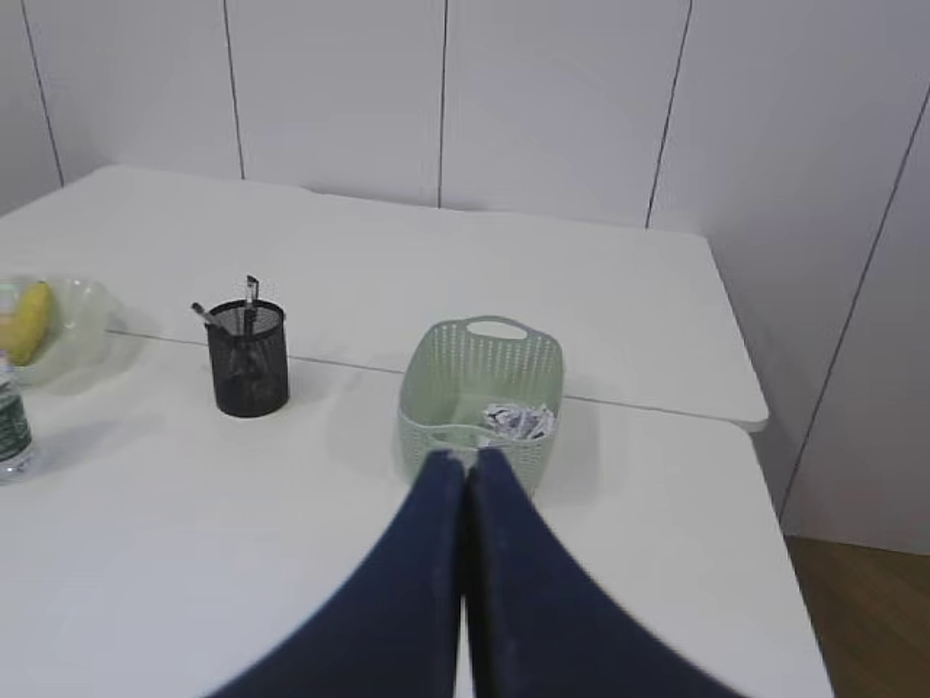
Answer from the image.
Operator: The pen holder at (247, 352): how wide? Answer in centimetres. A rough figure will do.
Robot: About 8 cm across.
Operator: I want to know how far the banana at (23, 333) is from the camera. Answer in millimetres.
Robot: 847 mm, roughly.
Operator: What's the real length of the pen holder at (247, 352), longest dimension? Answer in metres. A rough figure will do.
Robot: I make the pen holder at (247, 352) about 0.13 m.
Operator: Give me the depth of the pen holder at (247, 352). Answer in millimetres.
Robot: Maybe 740 mm.
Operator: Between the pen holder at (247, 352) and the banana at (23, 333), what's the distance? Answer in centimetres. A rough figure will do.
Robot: It comes to 31 cm.
